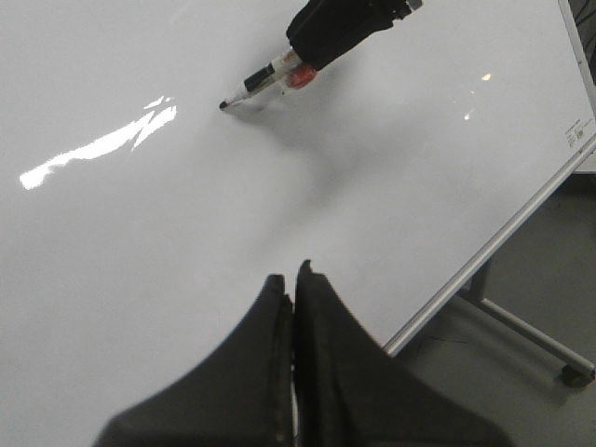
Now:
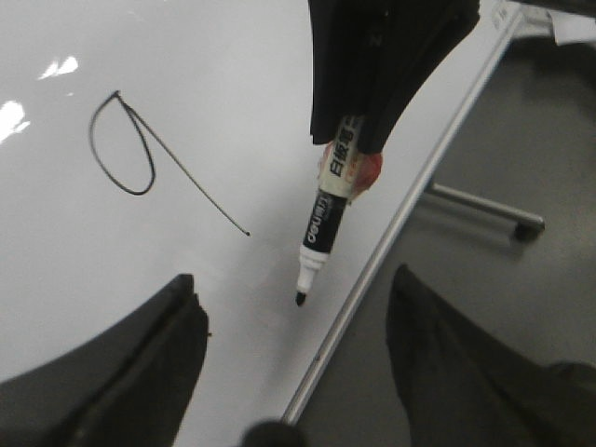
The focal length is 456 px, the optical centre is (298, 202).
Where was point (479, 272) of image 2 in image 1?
[513, 404]
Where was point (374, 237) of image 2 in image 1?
[410, 308]
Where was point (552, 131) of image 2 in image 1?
out of view
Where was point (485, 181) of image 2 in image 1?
[539, 311]
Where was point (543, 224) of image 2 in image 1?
[592, 372]
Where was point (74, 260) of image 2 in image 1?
[145, 234]
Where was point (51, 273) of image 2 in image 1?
[123, 239]
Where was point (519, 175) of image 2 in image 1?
[576, 314]
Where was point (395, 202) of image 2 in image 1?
[438, 282]
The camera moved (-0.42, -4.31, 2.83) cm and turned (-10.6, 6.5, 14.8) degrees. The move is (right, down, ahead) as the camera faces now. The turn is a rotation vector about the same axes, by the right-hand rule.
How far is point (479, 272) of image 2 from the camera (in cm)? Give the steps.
In image 1: (513, 404)
Lens distortion: small
With the camera's turn undone = (513, 404) rotated by (10.6, -6.5, -14.8) degrees = (474, 255)
Disparity in y = 255 − 272 = -17 px
Pixels from centre = 255 − 202 = 53 px
Depth = (focal length × move down − pixels from centre × move ahead) ÷ disparity = (456 × (-4.31) − 53 × 2.83) ÷ (-17) = (-1965.36 − 149.99) ÷ (-17) = -2115.35 ÷ (-17) = 124.4 cm
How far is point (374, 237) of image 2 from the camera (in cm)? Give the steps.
In image 1: (410, 308)
Lens distortion: small
With the camera's turn undone = (410, 308) rotated by (10.6, -6.5, -14.8) degrees = (367, 197)
Disparity in y = 197 − 237 = -40 px
Pixels from centre = 197 − 202 = -5 px
Depth = (focal length × move down − pixels from centre × move ahead) ÷ disparity = (456 × (-4.31) − (-5) × 2.83) ÷ (-40) = (-1965.36 − (-14.15)) ÷ (-40) = -1951.21 ÷ (-40) = 48.8 cm
